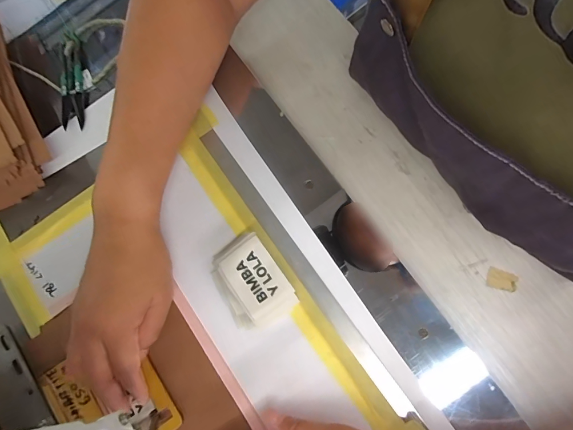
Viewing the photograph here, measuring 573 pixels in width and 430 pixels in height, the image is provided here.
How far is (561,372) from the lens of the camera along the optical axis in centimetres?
29.2

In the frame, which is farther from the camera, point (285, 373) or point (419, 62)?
point (285, 373)

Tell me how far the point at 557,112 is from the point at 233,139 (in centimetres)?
25.7

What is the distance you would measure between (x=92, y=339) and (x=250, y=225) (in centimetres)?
15.4

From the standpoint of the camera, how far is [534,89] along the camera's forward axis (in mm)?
190

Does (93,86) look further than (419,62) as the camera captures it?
Yes

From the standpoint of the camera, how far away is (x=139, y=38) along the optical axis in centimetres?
27.7

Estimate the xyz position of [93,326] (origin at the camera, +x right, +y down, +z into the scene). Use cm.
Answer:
(-14.9, 8.6, 27.7)

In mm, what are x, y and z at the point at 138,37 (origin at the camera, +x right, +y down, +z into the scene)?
(-115, -138, 277)

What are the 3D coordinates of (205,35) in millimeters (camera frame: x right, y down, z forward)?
(-64, -142, 282)

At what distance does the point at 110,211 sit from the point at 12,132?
0.459ft

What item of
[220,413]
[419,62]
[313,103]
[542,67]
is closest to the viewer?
[542,67]

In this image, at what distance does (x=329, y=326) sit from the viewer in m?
0.305

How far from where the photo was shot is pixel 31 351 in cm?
33.0

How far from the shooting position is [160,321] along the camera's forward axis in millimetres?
300

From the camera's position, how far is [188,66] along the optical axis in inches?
11.24

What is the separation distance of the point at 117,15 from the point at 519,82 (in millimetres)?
383

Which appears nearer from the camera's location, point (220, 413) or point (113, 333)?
point (113, 333)

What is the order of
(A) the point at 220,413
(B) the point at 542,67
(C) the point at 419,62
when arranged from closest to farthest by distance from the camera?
(B) the point at 542,67 → (C) the point at 419,62 → (A) the point at 220,413

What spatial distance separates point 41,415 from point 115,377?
0.088 meters

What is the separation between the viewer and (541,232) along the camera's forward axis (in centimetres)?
21.6

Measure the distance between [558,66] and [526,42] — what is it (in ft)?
0.068

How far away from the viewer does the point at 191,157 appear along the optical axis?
13.26 inches
